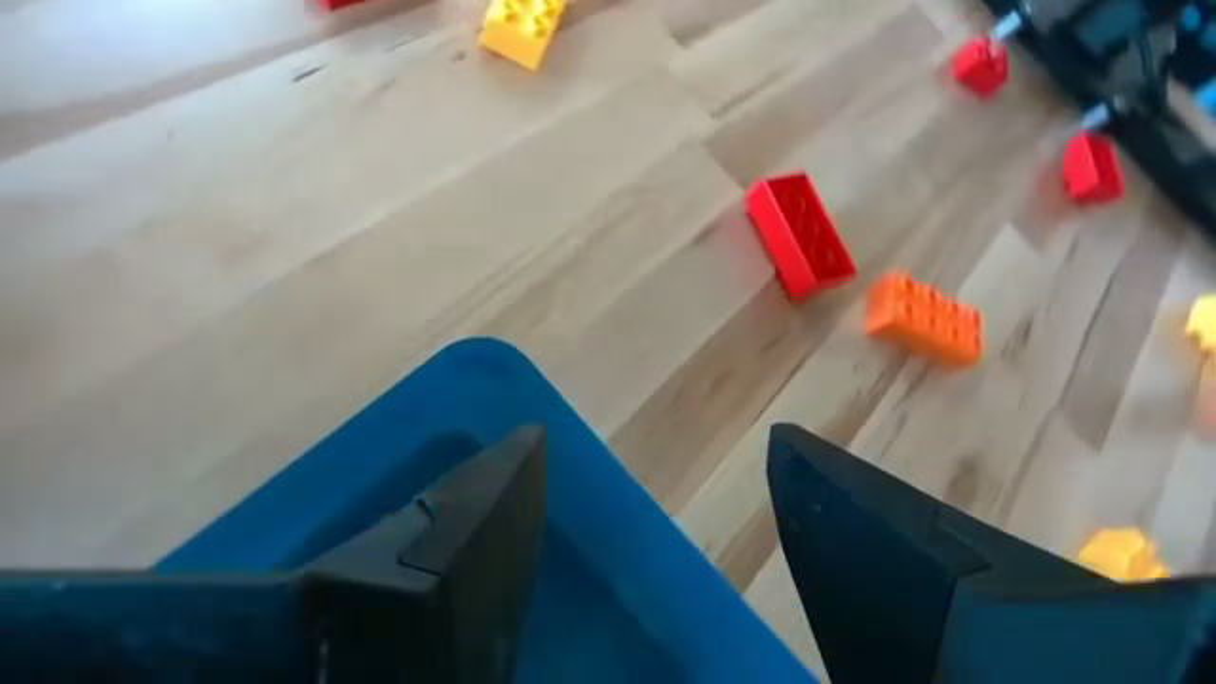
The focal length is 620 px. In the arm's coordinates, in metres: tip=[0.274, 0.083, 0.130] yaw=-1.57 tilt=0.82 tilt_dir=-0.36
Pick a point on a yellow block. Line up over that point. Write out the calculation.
Yellow block: pixel (1116, 551)
Spot straight below the gripper: (505, 538)
Gap right in the image ≈ 0.325 m
Gap up in the image ≈ 0.003 m
Image right, in the arm's axes = (cos(yaw), sin(yaw)) = (cos(-1.57), sin(-1.57)) = (0.001, -1.000)
Image up, in the arm's axes = (-sin(yaw), cos(yaw)) = (1.000, 0.001)
Move = gap right × image right + gap up × image up = 0.325 × (0.001, -1.000) + 0.003 × (1.000, 0.001) = (0.003, -0.325) m
Target = tip + move = (0.274, 0.083) + (0.003, -0.325) = (0.277, -0.242) m
Distance to move = √(0.003² + (-0.325)²) = 0.325 m
Lined up before the move (within 0.02 m)? 0.325 ≥ 0.02, so no
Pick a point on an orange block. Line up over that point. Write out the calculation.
Orange block: pixel (918, 320)
Spot straight below the gripper: (505, 538)
Gap right in the image ≈ 0.209 m
Gap up in the image ≈ 0.118 m
Image right, in the arm's axes = (cos(yaw), sin(yaw)) = (cos(-1.57), sin(-1.57)) = (0.001, -1.000)
Image up, in the arm's axes = (-sin(yaw), cos(yaw)) = (1.000, 0.001)
Move = gap right × image right + gap up × image up = 0.209 × (0.001, -1.000) + 0.118 × (1.000, 0.001) = (0.118, -0.209) m
Target = tip + move = (0.274, 0.083) + (0.118, -0.209) = (0.392, -0.126) m
Distance to move = √(0.118² + (-0.209)²) = 0.240 m
Lined up before the move (within 0.02 m)? 0.240 ≥ 0.02, so no
